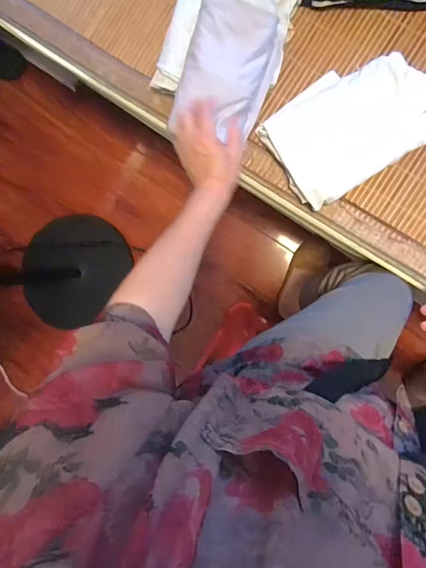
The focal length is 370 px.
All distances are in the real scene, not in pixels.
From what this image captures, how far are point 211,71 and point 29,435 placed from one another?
513 millimetres

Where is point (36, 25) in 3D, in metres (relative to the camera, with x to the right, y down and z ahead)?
(-0.316, -0.463, 0.626)

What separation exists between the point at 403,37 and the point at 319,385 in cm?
55.2

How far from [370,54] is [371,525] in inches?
24.28

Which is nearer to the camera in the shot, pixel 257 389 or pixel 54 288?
pixel 257 389

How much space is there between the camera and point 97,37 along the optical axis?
0.620 metres

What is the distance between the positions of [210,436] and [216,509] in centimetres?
3.7

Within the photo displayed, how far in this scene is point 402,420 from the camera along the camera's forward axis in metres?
0.423

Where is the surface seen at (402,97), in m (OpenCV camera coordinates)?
(0.280, -0.276, 0.503)

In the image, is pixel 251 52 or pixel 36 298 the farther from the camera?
pixel 36 298

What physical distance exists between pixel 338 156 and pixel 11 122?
109.5 cm

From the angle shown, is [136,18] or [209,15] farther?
[136,18]

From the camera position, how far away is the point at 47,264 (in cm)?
107.7

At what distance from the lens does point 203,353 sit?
99.5cm

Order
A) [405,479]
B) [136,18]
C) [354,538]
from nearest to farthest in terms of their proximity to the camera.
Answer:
[354,538], [405,479], [136,18]

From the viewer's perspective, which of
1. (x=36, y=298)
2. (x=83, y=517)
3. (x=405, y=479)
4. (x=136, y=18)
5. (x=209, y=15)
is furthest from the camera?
(x=36, y=298)

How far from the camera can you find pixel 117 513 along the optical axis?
7.56 inches

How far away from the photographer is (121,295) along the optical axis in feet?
1.346

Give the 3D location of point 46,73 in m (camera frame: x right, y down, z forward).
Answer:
(-0.520, -0.660, 1.108)

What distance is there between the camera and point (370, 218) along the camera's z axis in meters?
0.569

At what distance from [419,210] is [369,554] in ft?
1.576

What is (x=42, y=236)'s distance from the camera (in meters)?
1.065

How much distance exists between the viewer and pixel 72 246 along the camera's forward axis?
3.503ft
